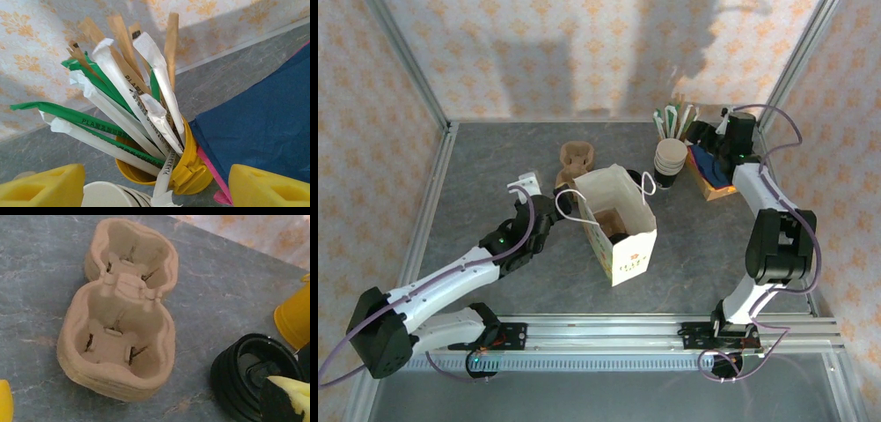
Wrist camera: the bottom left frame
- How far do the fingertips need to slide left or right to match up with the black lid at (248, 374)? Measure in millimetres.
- right 126 mm
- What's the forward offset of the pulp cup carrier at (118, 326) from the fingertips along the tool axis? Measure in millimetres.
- 206 mm
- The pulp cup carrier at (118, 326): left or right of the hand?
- left
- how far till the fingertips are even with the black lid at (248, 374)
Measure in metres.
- 0.194 m
